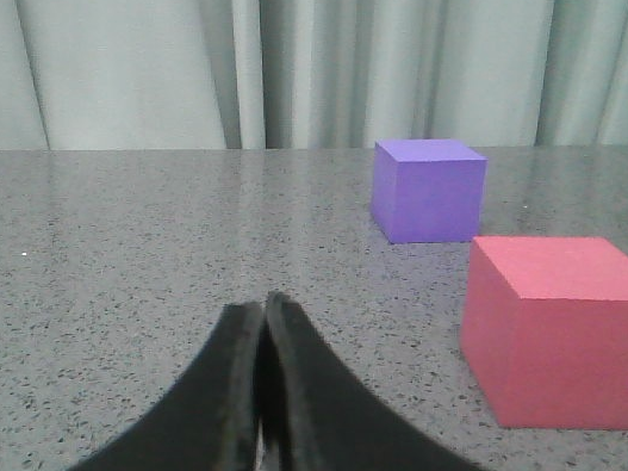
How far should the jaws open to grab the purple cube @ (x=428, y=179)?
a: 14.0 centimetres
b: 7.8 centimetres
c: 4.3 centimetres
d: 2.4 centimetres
b
